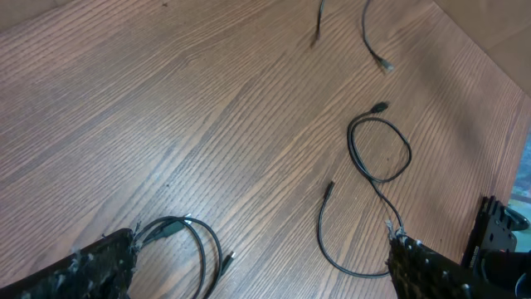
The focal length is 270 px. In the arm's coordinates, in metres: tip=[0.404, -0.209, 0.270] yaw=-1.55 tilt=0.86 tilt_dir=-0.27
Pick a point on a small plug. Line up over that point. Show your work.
Small plug: pixel (229, 257)
Where the gripper would land: (195, 248)
Error right in the picture ~ 0.043 m
Error up in the picture ~ -0.011 m
Picture right, in the arm's axes = (cos(yaw), sin(yaw)) = (cos(-1.55), sin(-1.55)) = (0.021, -1.000)
Picture up, in the arm's axes = (-sin(yaw), cos(yaw)) = (1.000, 0.021)
Move = error right * picture right + error up * picture up = 0.043 * (0.021, -1.000) + (-0.011) * (1.000, 0.021) = (-0.010, -0.043) m
New position = tip + move = (0.404, -0.209) + (-0.010, -0.043) = (0.394, -0.252) m
Distance to move = sqrt((-0.010)**2 + (-0.043)**2) = 0.044 m
Lined up to begin with (within 0.02 m)? 0.044 >= 0.02, so no
